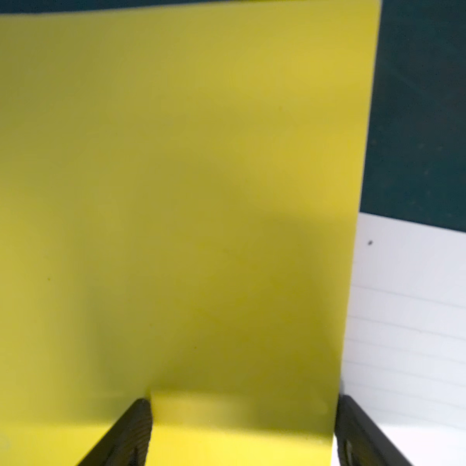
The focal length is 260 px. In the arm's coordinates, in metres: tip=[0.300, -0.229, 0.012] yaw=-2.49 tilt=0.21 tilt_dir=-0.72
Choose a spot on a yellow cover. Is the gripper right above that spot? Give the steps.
Yellow cover: at (117, 181)
Going straight down, the gripper lands at: (244, 394)
Error right in the picture ≈ -0.039 m
Error up in the picture ≈ 0.071 m
Picture right, in the arm's axes = (cos(yaw), sin(yaw)) = (cos(-2.49), sin(-2.49)) = (-0.795, -0.606)
Picture up, in the arm's axes = (-sin(yaw), cos(yaw)) = (0.606, -0.795)
Move = error right × picture right + error up × picture up = -0.039 × (-0.795, -0.606) + 0.071 × (0.606, -0.795) = (0.074, -0.033) m
Goal = tip + move = (0.300, -0.229) + (0.074, -0.033) = (0.374, -0.262) m
Distance to move = √(0.074² + (-0.033)²) = 0.081 m
Lined up (within 0.02 m)? 0.081 ≥ 0.02, so no
